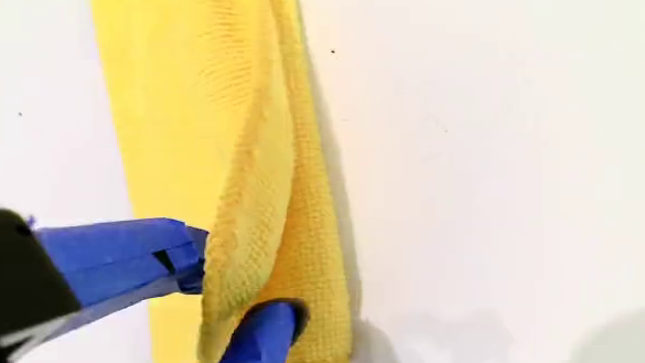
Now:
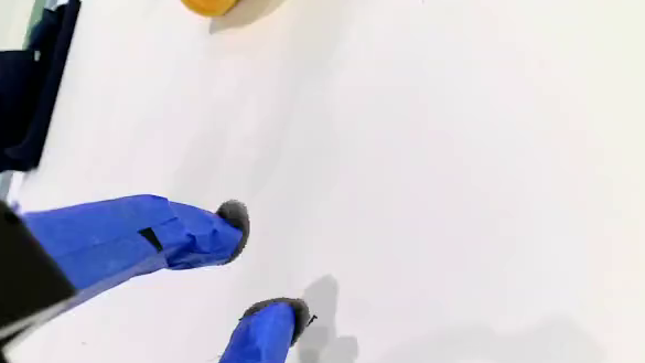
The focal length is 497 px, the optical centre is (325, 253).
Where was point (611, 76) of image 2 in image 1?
out of view
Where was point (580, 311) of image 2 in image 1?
out of view
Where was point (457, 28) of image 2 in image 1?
[498, 149]
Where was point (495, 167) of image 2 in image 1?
[612, 296]
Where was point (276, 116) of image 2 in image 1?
hidden
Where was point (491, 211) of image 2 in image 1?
[626, 344]
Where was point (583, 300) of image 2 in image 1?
out of view
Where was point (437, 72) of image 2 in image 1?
[493, 199]
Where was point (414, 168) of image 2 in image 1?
[507, 306]
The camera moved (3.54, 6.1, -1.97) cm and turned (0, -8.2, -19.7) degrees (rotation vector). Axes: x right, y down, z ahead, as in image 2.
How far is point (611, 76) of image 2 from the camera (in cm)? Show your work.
In image 1: out of view, so can't triangulate
Depth by eye ≈ 12.0 cm
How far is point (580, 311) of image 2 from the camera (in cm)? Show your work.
In image 1: out of view, so can't triangulate
Depth by eye ≈ 11.3 cm
